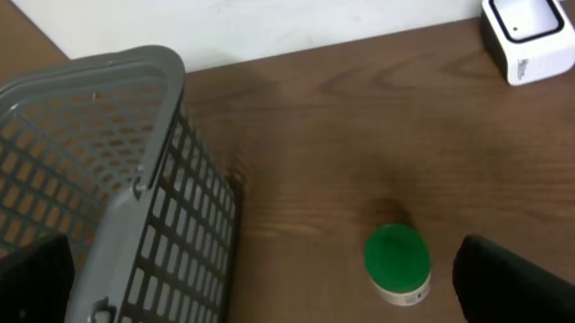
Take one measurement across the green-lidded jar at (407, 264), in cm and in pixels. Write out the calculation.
Actual span ≈ 6.4 cm
Opposite edges: (365, 264), (430, 264)
Span in the image = 430 − 365 = 65 px
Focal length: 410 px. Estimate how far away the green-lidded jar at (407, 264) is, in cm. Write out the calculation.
Depth = focal length × actual span ÷ span in the image = 410 × 6.4 ÷ 65 = 40.4 cm
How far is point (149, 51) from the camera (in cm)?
42.9
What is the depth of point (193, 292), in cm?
41.2
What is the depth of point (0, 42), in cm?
68.6
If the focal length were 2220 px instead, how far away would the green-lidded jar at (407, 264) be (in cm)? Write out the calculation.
Depth = focal length × actual span ÷ span in the image = 2220 × 6.4 ÷ 65 = 218.6 cm
